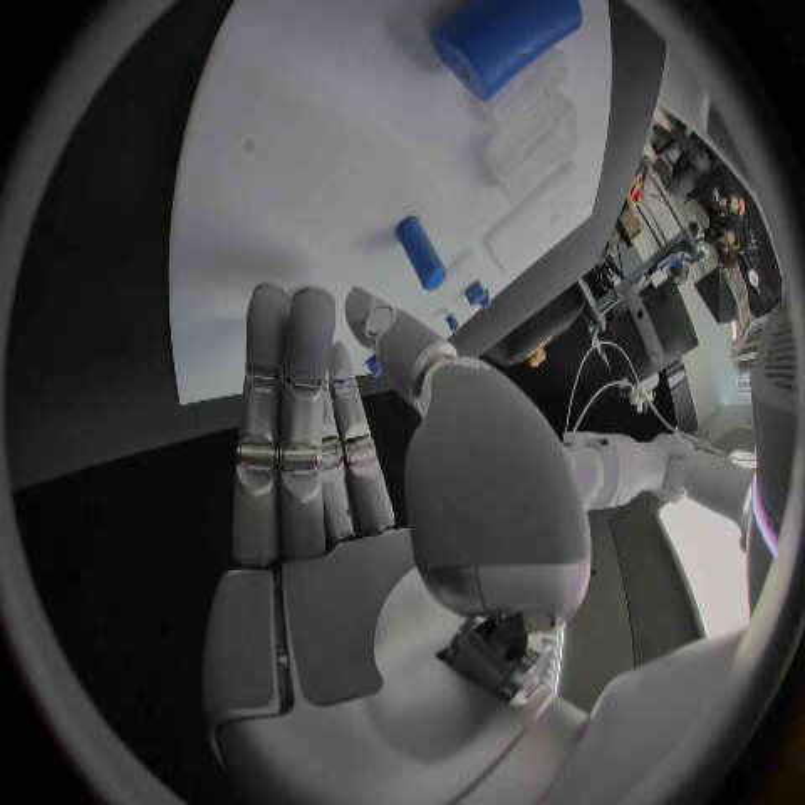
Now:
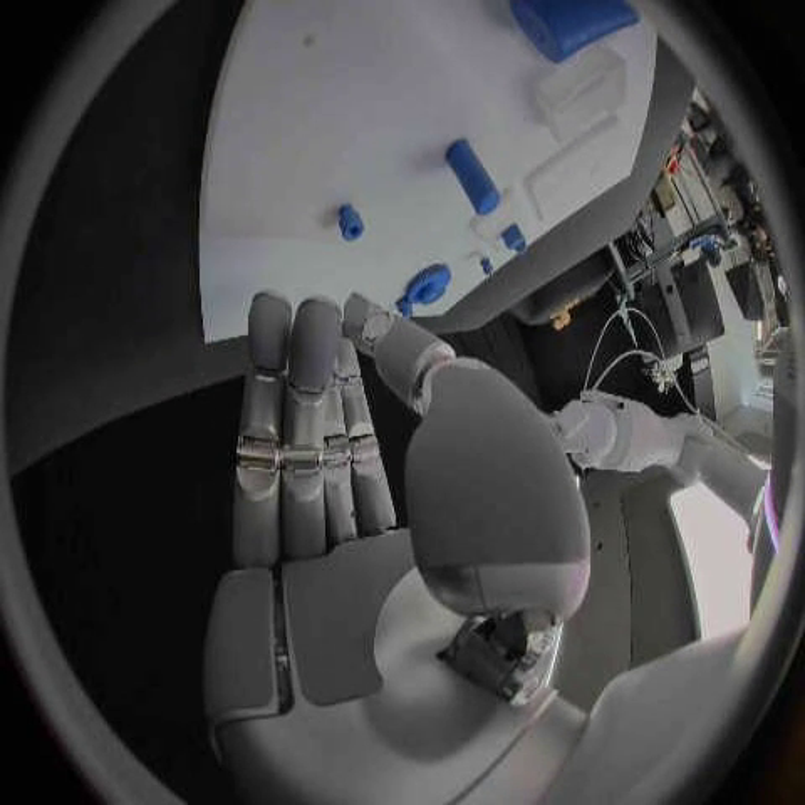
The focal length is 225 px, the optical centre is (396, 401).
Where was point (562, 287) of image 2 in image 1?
[535, 327]
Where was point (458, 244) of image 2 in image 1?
[421, 306]
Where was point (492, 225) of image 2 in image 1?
[452, 287]
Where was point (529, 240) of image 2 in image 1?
[492, 294]
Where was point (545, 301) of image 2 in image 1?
[520, 342]
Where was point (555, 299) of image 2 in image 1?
[529, 339]
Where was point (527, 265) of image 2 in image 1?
[494, 315]
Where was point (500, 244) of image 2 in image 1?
[463, 301]
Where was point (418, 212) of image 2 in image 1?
[375, 284]
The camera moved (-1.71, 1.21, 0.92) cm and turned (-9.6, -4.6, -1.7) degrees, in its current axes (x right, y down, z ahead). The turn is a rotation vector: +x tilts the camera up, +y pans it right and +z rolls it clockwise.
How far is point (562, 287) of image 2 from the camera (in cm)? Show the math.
Same point in image 1: (535, 327)
Lens distortion: too large to triangulate
Estimated depth ≈ 114.0 cm
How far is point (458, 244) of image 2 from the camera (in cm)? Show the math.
Same point in image 1: (421, 306)
Lens distortion: too large to triangulate
Estimated depth ≈ 21.8 cm
